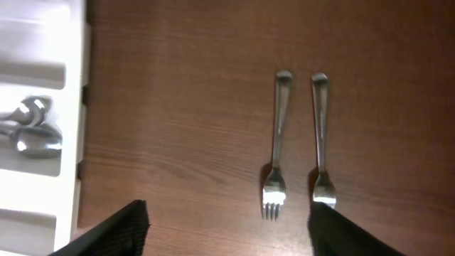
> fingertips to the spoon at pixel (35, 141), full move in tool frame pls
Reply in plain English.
The fingertips will meet the spoon at pixel (35, 141) after a gripper-frame move of 25.8 centimetres left, 7.5 centimetres down and 20.0 centimetres forward.
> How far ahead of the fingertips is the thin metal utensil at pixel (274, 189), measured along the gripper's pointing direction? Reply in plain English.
Estimated 15.6 centimetres.
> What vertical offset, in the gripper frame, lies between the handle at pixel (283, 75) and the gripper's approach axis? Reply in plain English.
Shift 1.2 centimetres up to line up.
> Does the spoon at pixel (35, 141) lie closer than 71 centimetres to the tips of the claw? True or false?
true
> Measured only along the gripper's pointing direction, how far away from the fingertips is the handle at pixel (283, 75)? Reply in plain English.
About 21.2 centimetres, forward only.
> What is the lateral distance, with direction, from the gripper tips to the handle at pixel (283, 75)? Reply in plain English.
6.9 centimetres right.
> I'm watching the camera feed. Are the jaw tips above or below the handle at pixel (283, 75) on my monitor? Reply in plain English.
The jaw tips appear below the handle at pixel (283, 75) in the picture.
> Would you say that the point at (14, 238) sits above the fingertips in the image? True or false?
False.
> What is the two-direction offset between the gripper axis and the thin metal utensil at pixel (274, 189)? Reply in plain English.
The sideways and vertical offset from the gripper's axis to the thin metal utensil at pixel (274, 189) is 5.9 centimetres right and 11.8 centimetres down.
